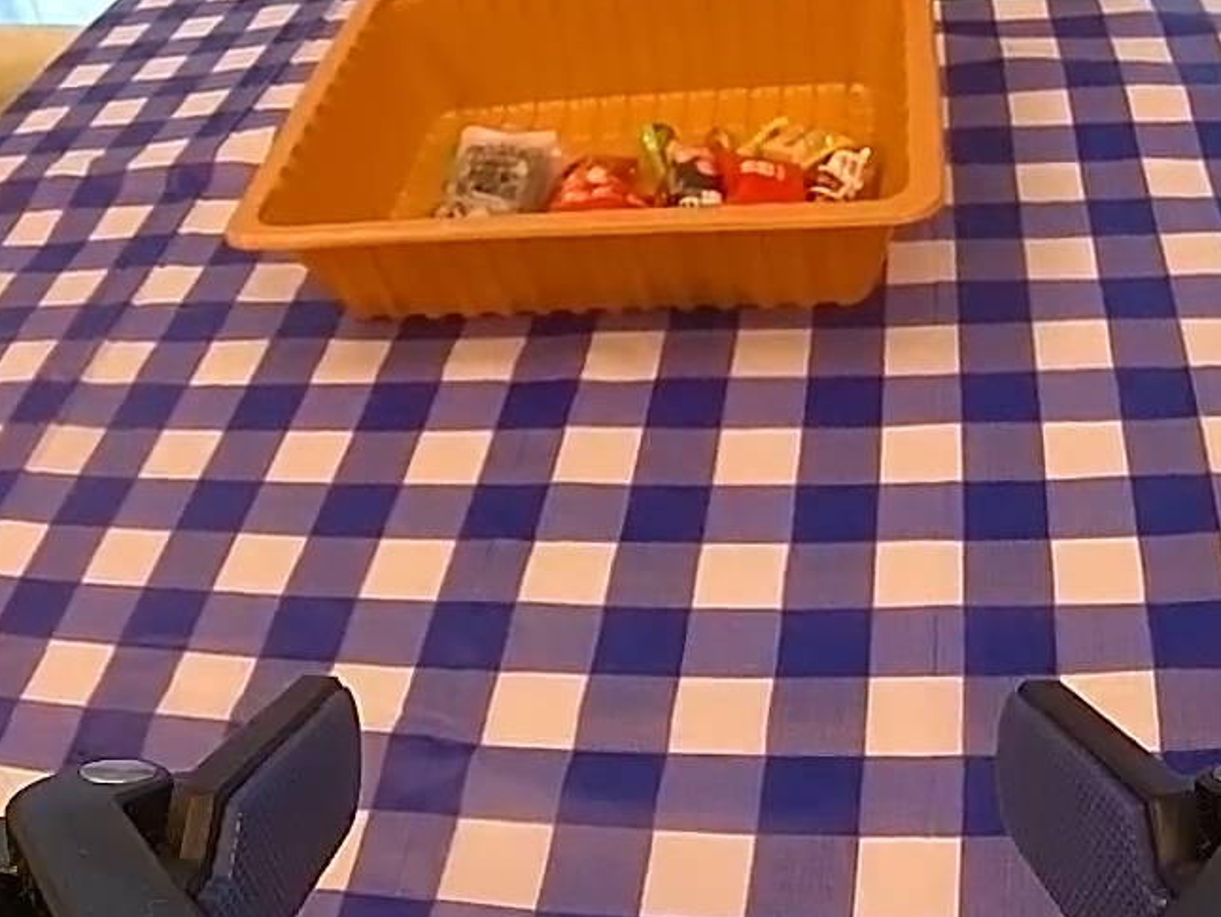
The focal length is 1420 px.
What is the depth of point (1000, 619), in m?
0.418
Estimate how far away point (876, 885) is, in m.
0.355
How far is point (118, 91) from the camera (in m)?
0.787
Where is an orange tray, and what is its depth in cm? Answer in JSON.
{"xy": [825, 34], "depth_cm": 65.1}
